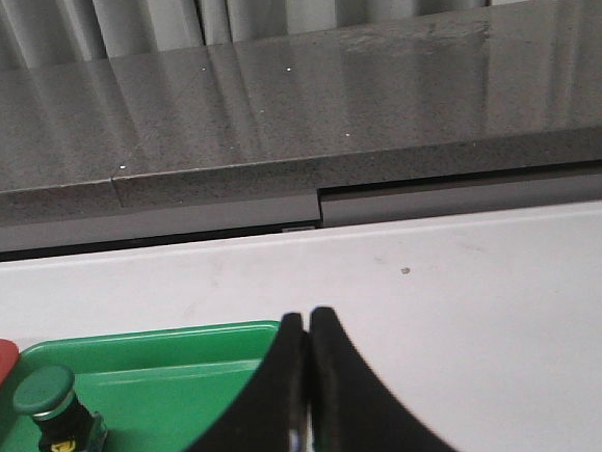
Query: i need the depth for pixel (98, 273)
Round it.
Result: I'd estimate 59 centimetres.
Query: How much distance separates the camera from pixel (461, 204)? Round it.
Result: I'd estimate 58 centimetres.
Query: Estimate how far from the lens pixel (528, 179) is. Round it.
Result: Looks like 57 centimetres.
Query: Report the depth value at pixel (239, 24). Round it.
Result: Its depth is about 107 centimetres.
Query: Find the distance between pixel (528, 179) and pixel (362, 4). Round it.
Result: Just about 67 centimetres.
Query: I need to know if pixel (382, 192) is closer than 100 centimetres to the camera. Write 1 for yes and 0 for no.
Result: 1
